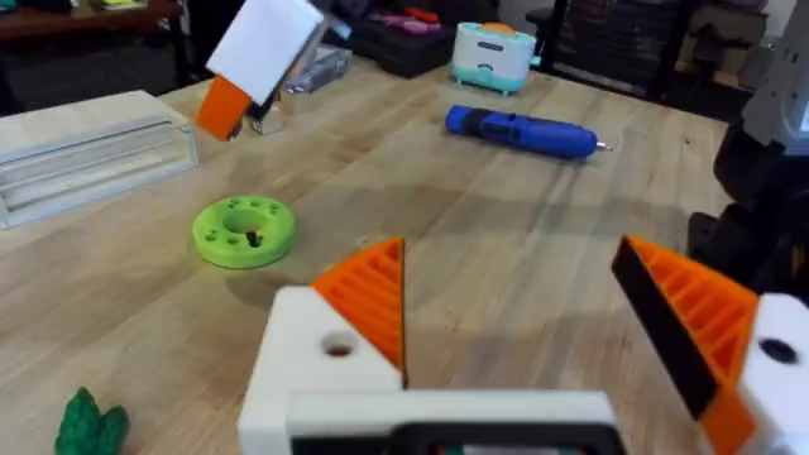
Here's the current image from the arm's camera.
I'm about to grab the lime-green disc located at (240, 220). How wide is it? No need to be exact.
9 centimeters
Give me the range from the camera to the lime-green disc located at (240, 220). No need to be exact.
43 centimeters
